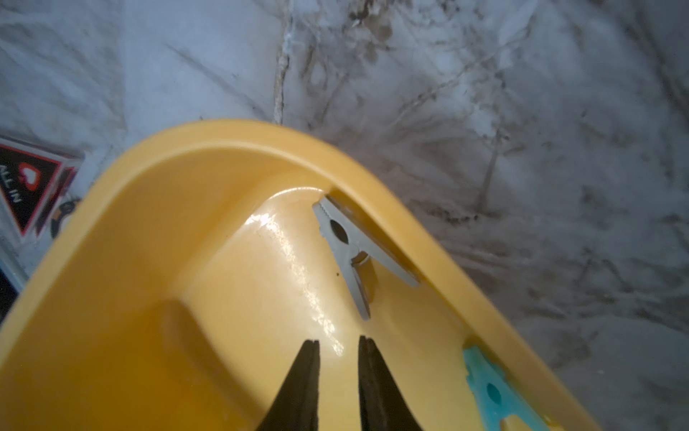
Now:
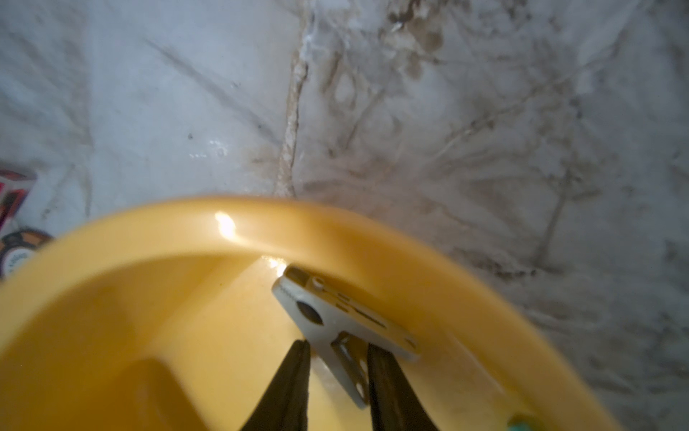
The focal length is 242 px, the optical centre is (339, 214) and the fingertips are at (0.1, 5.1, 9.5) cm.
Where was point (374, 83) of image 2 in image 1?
[341, 68]
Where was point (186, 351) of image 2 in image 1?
[200, 294]
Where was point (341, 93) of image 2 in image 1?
[316, 77]
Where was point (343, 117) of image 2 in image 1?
[318, 97]
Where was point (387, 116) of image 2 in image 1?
[351, 94]
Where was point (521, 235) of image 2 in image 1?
[464, 186]
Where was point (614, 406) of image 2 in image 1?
[551, 330]
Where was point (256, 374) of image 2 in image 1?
[257, 311]
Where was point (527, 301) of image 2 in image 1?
[473, 241]
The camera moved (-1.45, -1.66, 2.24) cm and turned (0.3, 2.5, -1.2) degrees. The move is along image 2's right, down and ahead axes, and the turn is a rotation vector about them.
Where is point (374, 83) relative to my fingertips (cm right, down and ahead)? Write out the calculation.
Same point in image 1: (341, 68)
Lens distortion: small
Corrected for the turn = (341, 68) rotated by (-0.3, -2.5, 1.2) degrees = (333, 70)
Disparity in x = 333 − 374 = -41 px
Pixels from centre = 333 − 339 = -6 px
Depth = (focal length × move right − pixels from centre × move ahead) / disparity = (242 × (-1.45) − (-6) × 2.24) / (-41) = (-350.9 − (-13.44)) / (-41) = -337.46 / (-41) = 8.2 cm
Right of the camera ≈ 1.2 cm
Down from the camera ≈ -4.2 cm
Offset = (right, down, depth) − fingertips = (1.2, -4.2, 8.2) − (0.1, 5.1, 9.5) = (1.1, -9.3, -1.3) cm
Would the fingertips close on that exact spot? no
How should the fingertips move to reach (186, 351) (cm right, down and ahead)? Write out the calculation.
Same point in image 1: (200, 294)
Lens distortion: small
Corrected for the turn = (200, 294) rotated by (-0.3, -2.5, 1.2) degrees = (184, 294)
Disparity in y = 294 − 351 = -57 px
Pixels from centre = 294 − 214 = 80 px
Depth = (focal length × move down − pixels from centre × move ahead) / disparity = (242 × (-1.66) − 80 × 2.24) / (-57) = (-401.72 − 179.2) / (-57) = -580.92 / (-57) = 10.2 cm
Right of the camera ≈ -6.5 cm
Down from the camera ≈ 5.4 cm
Offset = (right, down, depth) − fingertips = (-6.5, 5.4, 10.2) − (0.1, 5.1, 9.5) = (-6.6, 0.3, 0.7) cm
Would the fingertips close on that exact spot? no
